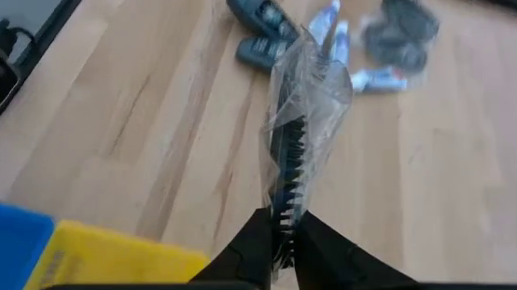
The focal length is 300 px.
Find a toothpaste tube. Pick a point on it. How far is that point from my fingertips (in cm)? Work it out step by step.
Where the fingertips would meet: pixel (279, 222), depth ≈ 10.9 cm
Toothpaste tube: pixel (384, 79), depth ≈ 39.1 cm
Forward = object depth - fingertip depth = 39.1 - 10.9 = 28.2 cm
Right of the fingertips ≈ 16.3 cm
Down from the fingertips ≈ -13.6 cm
Straight-line distance = √(forward² + right² + down²) = √(28.2² + 16.3² + (-13.6)²) = 35.3 cm
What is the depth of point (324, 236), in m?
0.081
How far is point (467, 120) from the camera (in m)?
0.402
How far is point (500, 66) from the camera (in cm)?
46.5
